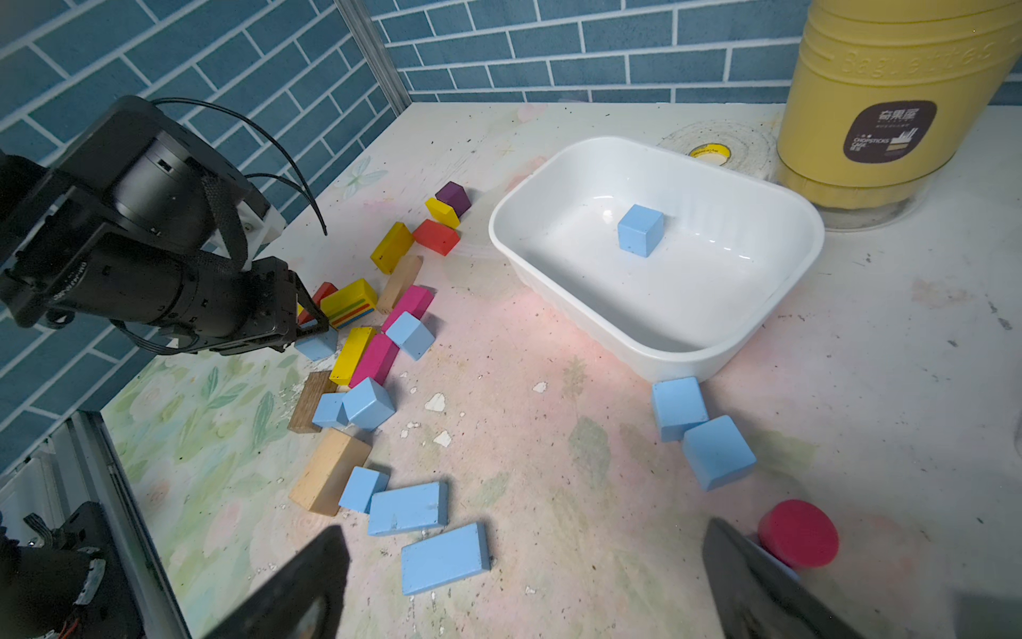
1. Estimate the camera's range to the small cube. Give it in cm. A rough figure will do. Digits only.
30
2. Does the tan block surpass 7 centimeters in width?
nope
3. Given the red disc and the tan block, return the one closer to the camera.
red disc
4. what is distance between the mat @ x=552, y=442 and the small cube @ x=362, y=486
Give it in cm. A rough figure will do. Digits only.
16
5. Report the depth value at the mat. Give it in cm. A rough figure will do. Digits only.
29
